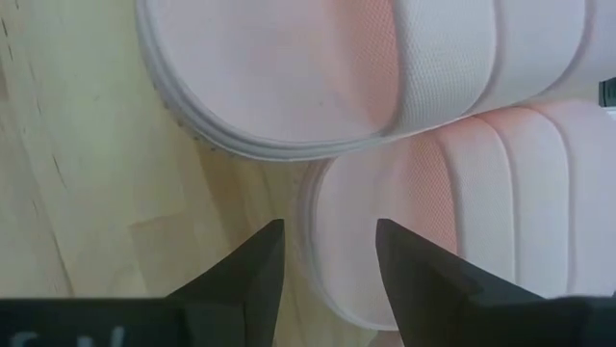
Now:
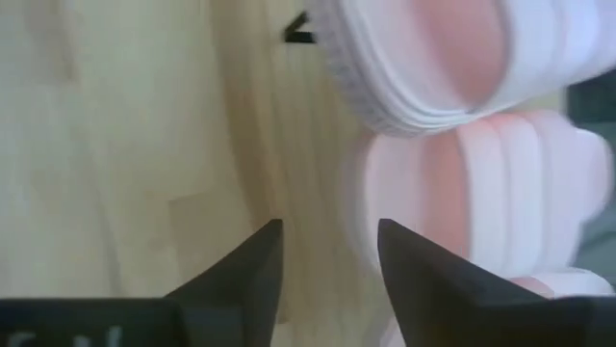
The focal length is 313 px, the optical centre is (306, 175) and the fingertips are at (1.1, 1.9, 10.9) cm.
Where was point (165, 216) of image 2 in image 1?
[129, 241]
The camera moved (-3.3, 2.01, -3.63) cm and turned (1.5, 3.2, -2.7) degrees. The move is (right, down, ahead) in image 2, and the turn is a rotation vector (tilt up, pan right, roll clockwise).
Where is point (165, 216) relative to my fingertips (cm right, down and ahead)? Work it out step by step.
Match in image 1: (129, 241)
Lens distortion: small
With the camera's turn undone = (129, 241) rotated by (-1.5, -3.2, 2.7) degrees = (101, 243)
Disparity in x = 101 − 165 = -64 px
Pixels from centre = 101 − 306 = -205 px
Depth = (focal length × move right − pixels from centre × move ahead) ÷ disparity = (313 × (-3.3) − (-205) × (-3.63)) ÷ (-64) = (-1032.9 − 744.15) ÷ (-64) = -1777.05 ÷ (-64) = 27.8 cm
Right of the camera = (x − centre x) × depth ÷ focal length = (165 − 306) × 27.8 ÷ 313 = -12.5 cm
Down from the camera = (y − centre y) × depth ÷ focal length = (216 − 175) × 27.8 ÷ 313 = 3.6 cm
Offset = (right, down, depth) − fingertips = (-12.5, 3.6, 27.8) − (1.1, 1.9, 10.9) = (-13.6, 1.7, 16.9) cm
Would closing now pinch that exact spot? no
